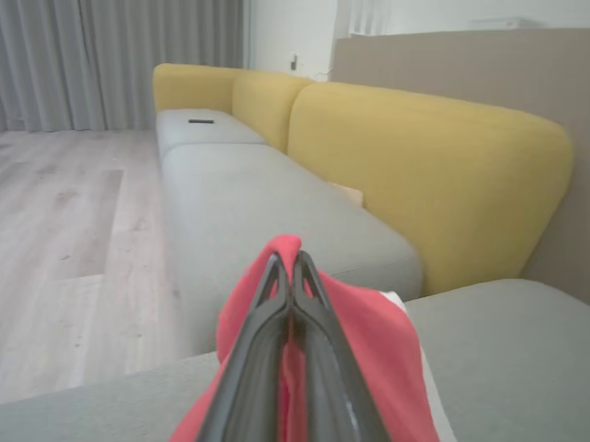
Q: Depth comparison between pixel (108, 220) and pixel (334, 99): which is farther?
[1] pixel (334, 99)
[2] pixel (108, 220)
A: [2] pixel (108, 220)
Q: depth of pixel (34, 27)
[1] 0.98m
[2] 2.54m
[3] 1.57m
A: [2] 2.54m
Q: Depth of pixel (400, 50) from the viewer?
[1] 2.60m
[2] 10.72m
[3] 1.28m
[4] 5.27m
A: [3] 1.28m
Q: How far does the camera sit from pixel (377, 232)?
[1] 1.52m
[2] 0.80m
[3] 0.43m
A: [2] 0.80m
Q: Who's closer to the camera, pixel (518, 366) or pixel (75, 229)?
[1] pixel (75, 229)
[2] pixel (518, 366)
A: [2] pixel (518, 366)
